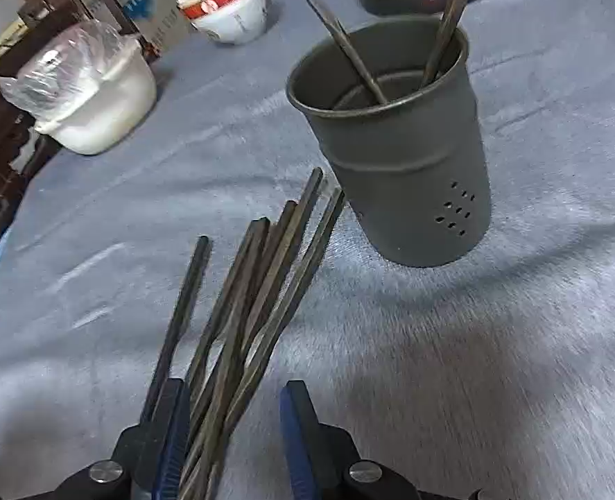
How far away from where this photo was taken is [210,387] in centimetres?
21.2

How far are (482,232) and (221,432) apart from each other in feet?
0.536

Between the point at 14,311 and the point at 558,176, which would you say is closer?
the point at 558,176

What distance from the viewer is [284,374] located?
8.06 inches

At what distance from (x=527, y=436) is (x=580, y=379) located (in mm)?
33

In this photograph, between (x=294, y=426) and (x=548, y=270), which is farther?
(x=548, y=270)

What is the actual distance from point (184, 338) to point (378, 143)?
165mm

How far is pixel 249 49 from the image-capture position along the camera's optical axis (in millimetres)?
490

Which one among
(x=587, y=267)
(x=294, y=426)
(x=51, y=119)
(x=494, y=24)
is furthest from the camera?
(x=51, y=119)

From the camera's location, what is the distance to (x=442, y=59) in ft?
0.535

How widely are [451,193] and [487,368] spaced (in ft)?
0.246

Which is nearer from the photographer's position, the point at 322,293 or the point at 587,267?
the point at 587,267

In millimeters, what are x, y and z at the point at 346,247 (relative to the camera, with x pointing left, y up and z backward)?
(-22, 1, -239)

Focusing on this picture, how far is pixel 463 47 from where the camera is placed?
14.2 cm

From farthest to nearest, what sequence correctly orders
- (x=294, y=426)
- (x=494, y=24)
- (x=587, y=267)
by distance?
(x=494, y=24) → (x=587, y=267) → (x=294, y=426)

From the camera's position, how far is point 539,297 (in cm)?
17.4

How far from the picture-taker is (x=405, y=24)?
176 millimetres

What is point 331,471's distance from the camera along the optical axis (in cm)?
7.9

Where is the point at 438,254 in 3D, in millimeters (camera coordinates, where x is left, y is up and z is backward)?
(-64, -1, -201)

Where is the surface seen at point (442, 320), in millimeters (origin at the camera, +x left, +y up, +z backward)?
(-64, -31, -190)

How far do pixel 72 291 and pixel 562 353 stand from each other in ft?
1.180

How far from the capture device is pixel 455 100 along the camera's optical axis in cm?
14.5

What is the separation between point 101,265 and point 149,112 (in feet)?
0.850
